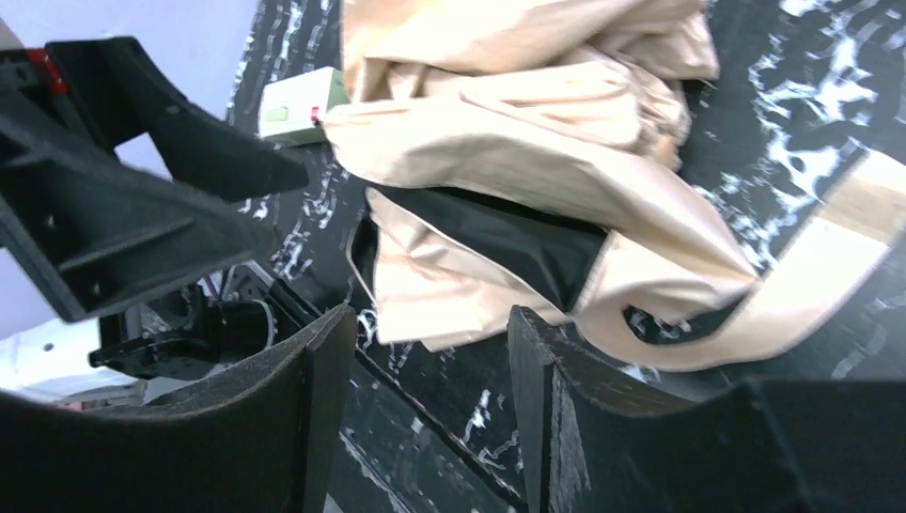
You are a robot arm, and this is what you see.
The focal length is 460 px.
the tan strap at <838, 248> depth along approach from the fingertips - 54 mm
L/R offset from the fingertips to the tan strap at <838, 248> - 184 mm to the right
